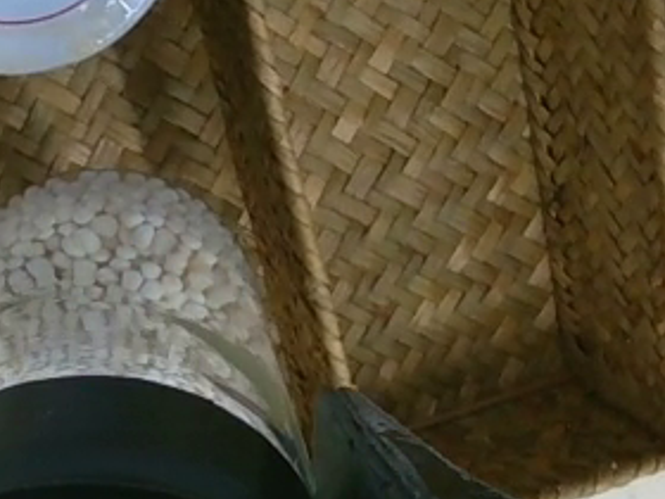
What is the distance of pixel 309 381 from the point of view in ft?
0.863

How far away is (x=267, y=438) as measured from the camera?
0.130m

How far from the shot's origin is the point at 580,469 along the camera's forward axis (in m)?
0.281

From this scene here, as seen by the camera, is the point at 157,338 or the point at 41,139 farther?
the point at 41,139

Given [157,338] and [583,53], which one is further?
[583,53]

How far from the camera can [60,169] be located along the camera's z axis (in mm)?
269

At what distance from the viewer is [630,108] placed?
0.265 meters

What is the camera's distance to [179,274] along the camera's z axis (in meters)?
0.164

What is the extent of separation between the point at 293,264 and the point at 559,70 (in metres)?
0.094

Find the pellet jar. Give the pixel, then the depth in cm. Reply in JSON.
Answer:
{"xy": [93, 267], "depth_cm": 16.0}

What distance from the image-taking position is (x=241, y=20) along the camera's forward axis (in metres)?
0.226

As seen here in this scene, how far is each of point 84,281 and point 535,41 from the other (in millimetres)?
178

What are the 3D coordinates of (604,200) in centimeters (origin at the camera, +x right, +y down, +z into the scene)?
(6.7, -1.2, 28.8)

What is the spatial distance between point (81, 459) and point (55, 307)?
0.134ft

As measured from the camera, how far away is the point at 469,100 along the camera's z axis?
303 mm

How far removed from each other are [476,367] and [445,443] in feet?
0.085

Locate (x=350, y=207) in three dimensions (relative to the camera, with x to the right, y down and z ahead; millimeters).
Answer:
(3, -12, 299)
